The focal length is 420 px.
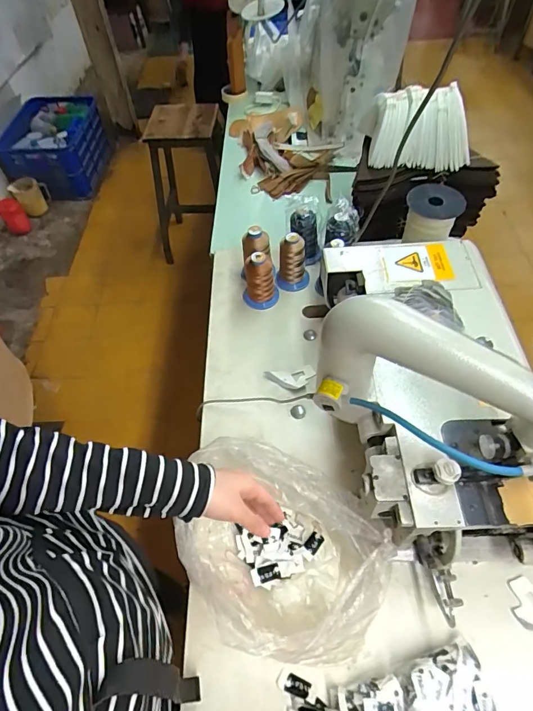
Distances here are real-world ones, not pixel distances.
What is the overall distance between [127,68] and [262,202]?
5.765 ft

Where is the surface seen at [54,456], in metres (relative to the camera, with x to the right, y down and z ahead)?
(-0.185, 0.088, 0.371)

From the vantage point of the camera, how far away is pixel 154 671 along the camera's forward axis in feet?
1.137

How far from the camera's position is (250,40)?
1.213 metres

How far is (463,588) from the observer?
0.535 metres

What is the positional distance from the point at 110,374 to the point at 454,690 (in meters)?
1.382

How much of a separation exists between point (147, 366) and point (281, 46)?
3.604ft

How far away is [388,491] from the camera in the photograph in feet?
1.586

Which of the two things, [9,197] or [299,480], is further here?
[9,197]

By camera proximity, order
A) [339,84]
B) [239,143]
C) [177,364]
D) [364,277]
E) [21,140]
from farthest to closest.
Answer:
[21,140] → [177,364] → [239,143] → [339,84] → [364,277]

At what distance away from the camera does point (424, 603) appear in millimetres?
532

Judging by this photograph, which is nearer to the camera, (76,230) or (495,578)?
(495,578)

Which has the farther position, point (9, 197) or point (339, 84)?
point (9, 197)

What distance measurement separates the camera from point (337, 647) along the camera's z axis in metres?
0.477

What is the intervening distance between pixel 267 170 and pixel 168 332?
0.807 meters

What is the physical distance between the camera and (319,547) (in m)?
0.576

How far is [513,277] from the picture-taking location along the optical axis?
161.5 centimetres

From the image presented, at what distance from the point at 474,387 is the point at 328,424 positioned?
291mm

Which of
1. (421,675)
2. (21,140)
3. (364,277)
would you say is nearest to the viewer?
(421,675)

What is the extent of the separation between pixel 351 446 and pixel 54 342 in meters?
1.376

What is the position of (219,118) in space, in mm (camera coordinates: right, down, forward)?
(-148, -748, 1341)

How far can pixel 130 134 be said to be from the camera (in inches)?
80.21

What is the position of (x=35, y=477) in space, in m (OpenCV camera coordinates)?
(-0.194, 0.102, 0.357)
